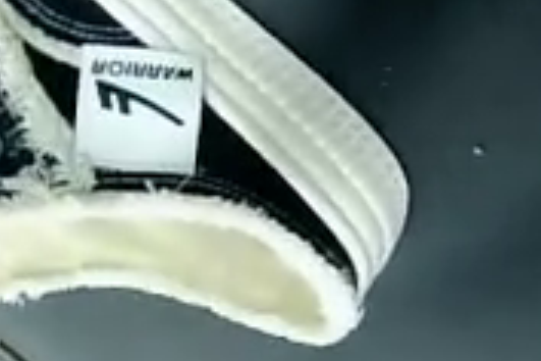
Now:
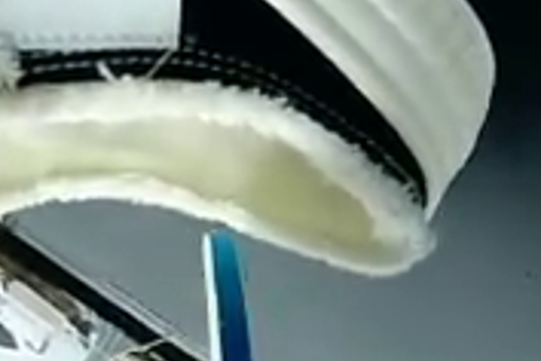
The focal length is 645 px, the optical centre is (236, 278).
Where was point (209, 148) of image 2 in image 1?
[205, 247]
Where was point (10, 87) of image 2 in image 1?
[88, 190]
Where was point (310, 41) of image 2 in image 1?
[279, 173]
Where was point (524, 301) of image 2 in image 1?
out of view
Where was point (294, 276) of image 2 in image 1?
out of view
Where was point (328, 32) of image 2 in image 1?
[291, 167]
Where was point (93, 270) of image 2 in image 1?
out of view
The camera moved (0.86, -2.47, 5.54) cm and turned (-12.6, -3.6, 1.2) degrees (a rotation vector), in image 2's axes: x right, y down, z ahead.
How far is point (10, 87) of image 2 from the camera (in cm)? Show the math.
Same point in image 1: (88, 190)
Lens distortion: too large to triangulate
Depth: about 9.8 cm
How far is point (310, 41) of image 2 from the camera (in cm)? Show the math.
Same point in image 1: (279, 173)
Lens distortion: too large to triangulate
Depth: about 11.3 cm
